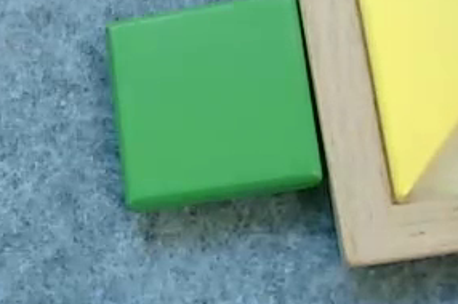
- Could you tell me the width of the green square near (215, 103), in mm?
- 34 millimetres
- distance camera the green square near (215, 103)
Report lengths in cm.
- 12.3 centimetres
